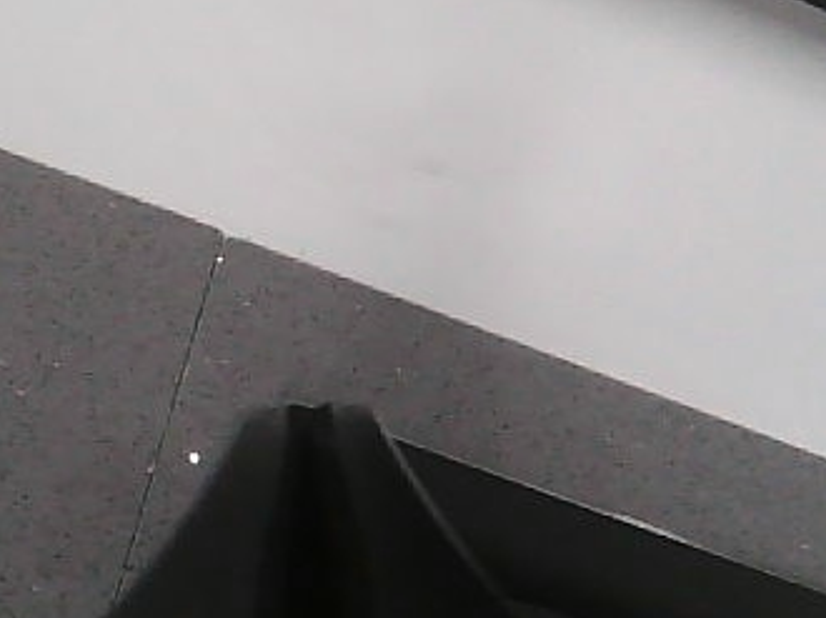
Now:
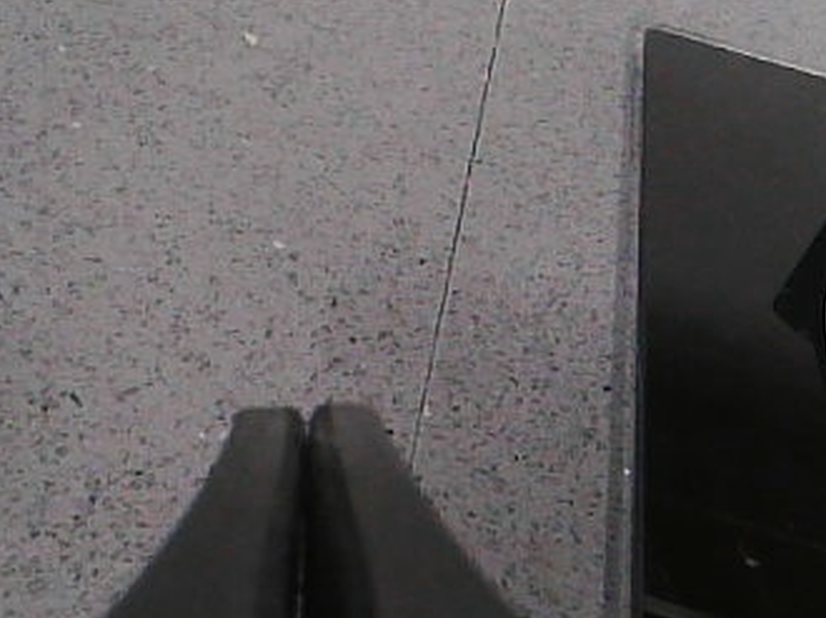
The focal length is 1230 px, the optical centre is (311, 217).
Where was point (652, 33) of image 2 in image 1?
[293, 408]
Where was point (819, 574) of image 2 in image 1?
out of view
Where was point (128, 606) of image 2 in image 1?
on the gripper
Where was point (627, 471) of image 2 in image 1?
out of view
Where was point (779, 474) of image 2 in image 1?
out of view
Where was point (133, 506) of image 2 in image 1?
out of view
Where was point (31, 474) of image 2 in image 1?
out of view
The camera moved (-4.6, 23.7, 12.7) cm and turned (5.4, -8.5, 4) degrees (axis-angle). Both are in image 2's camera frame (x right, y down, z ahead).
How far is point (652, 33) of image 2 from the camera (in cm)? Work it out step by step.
In image 1: (293, 408)
Lens distortion: small
Without the rotation = (293, 408) rotated by (-5.4, 8.5, -4) degrees = (496, 526)
Parallax in y = 526 - 33 = 493 px
Pixels from centre = 526 - 217 = 309 px
Depth = (focal length · move down - pixels from centre · move ahead) / parallax = (1230 · 23.7 - 309 · 12.7) / 493 = (29151 - 3924.3) / 493 = 25226.7 / 493 = 51.2 cm
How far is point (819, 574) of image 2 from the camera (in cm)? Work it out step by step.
In image 1: out of view, so can't triangulate
Estimated depth ≈ 32.3 cm
